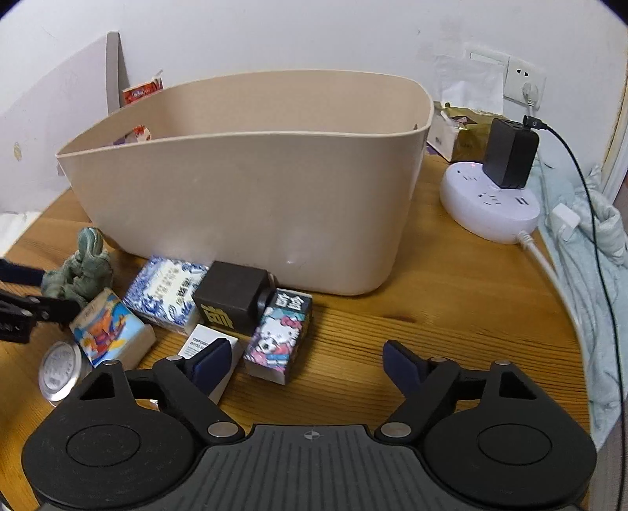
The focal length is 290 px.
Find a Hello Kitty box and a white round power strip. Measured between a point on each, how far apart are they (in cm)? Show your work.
Hello Kitty box: pixel (271, 352), depth: about 14.8 cm
White round power strip: pixel (495, 213), depth: about 21.8 cm
Difference across the image: about 20.7 cm
Depth difference = 21.8 - 14.8 = 7.0 cm
Straight-line distance = sqrt(difference across the image^2 + depth difference^2) = sqrt(20.7^2 + 7.0^2) = 21.9 cm
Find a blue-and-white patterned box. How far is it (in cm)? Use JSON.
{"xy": [160, 293], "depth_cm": 18.0}
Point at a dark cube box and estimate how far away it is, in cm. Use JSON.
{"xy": [232, 295], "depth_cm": 16.6}
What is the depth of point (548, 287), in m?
0.193
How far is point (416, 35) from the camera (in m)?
0.361
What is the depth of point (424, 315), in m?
0.187
